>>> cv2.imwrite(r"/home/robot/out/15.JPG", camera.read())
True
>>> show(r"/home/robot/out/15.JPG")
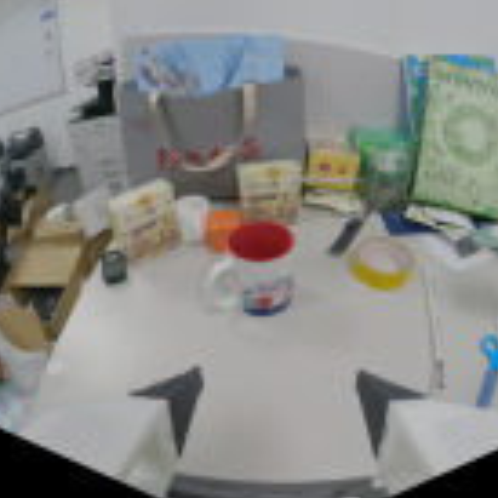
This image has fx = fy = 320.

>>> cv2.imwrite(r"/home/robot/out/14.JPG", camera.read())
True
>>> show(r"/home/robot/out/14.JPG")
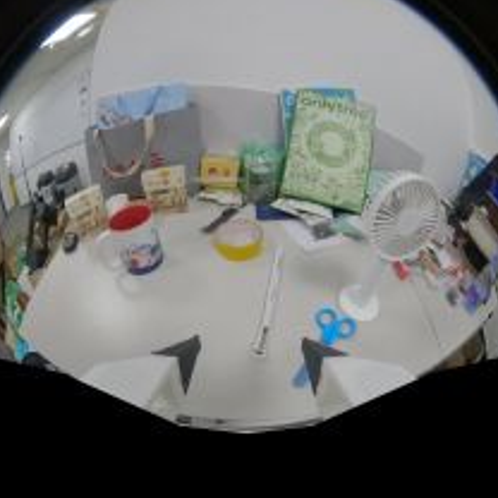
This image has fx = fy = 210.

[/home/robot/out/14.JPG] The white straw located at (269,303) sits 28.2cm from the camera.
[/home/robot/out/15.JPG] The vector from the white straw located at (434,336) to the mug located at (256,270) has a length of 23.6cm.
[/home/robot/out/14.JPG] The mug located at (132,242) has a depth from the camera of 27.8cm.
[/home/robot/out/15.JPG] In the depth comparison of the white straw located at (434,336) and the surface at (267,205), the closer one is the white straw located at (434,336).
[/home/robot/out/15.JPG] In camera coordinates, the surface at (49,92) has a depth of 236.1cm.
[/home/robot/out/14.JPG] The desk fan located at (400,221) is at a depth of 18.2cm.
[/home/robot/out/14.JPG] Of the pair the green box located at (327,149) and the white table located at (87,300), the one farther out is the green box.
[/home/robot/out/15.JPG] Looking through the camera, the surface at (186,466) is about 25.0cm away.
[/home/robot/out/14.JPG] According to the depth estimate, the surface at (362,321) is 26.2cm from the camera.
